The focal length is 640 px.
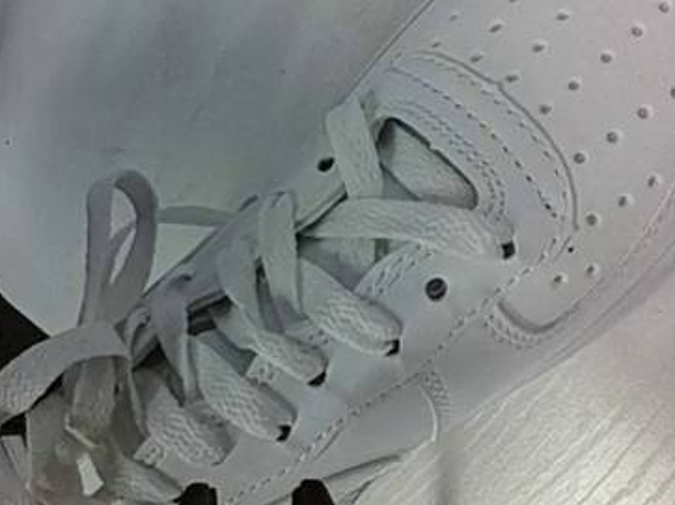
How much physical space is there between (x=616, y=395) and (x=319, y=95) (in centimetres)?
14.1

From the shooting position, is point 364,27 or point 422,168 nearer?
point 422,168

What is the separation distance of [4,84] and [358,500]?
38.7 cm

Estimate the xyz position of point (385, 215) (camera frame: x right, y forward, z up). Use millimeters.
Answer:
(9, 116, 7)

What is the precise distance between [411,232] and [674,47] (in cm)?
6.0

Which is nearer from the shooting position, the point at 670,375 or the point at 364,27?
the point at 670,375

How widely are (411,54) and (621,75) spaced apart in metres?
0.046

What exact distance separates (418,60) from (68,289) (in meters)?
0.280

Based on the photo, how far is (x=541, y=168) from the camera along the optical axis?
110 mm

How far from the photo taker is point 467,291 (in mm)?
112

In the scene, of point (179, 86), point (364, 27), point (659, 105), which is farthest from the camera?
point (179, 86)

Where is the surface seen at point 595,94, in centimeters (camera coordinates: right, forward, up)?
(4.8, 10.8, 2.7)

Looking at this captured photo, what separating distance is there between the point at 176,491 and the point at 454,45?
0.105 m

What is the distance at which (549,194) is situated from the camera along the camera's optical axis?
0.357 feet

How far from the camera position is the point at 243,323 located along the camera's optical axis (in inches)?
4.71

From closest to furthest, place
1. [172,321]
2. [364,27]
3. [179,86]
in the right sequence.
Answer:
[172,321] → [364,27] → [179,86]

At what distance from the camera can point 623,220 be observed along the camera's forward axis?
0.110m

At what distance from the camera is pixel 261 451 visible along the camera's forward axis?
11.8 centimetres

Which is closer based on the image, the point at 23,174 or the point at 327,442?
the point at 327,442

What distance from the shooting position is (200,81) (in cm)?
26.9

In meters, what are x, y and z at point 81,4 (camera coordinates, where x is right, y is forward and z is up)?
(-0.153, 0.345, 0.149)

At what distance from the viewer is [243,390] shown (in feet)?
0.373

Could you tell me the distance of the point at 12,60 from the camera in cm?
41.4
